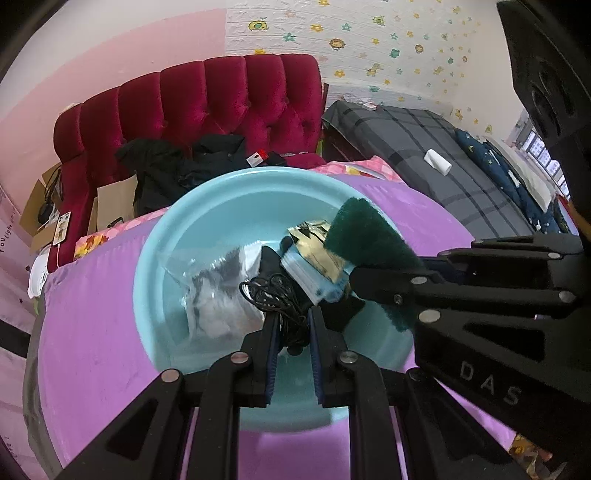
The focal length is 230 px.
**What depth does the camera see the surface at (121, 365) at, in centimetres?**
Roughly 19.9 cm from the viewpoint.

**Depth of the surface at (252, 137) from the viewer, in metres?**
Approximately 0.902 m.

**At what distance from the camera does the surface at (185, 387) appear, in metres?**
The surface at (185, 387) sits about 0.065 m away.

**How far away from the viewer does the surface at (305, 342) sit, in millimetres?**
It's roughly 118 mm from the lens.

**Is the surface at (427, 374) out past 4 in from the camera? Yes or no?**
no

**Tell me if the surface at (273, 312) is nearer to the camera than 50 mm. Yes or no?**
no

